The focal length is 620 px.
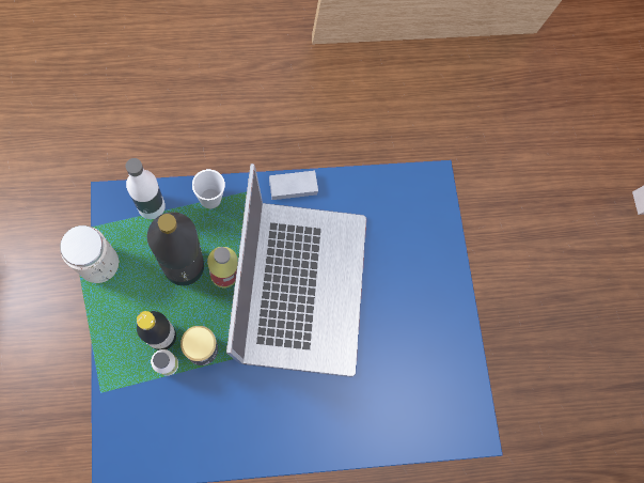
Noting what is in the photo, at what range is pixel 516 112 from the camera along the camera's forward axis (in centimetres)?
242.5

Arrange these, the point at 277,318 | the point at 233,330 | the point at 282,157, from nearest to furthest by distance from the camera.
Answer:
the point at 233,330
the point at 277,318
the point at 282,157

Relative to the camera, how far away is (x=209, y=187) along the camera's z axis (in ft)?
4.386

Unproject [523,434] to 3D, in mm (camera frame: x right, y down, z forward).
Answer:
(660, 634, 2100)

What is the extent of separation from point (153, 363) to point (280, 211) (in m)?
0.424

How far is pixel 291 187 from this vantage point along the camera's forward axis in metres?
1.348

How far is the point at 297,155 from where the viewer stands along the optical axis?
226.6cm

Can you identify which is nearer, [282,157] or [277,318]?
[277,318]

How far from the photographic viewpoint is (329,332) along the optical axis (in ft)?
4.220

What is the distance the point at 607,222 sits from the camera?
2346 mm

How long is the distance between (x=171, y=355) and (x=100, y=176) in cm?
119.6

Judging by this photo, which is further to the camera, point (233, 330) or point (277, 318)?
point (277, 318)

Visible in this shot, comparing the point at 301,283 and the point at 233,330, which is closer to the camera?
the point at 233,330

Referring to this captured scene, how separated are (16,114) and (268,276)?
143.6cm

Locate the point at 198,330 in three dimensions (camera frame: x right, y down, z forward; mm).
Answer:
(-233, 168, 1143)

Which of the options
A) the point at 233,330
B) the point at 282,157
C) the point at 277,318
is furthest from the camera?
the point at 282,157

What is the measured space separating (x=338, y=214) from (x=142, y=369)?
527 mm

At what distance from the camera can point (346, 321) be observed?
129.7 cm

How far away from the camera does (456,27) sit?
2.413m

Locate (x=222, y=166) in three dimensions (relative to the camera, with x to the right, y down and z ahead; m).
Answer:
(-0.362, -0.274, 2.218)

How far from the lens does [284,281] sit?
1.302 m

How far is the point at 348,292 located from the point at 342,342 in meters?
0.107

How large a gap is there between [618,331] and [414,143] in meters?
0.964
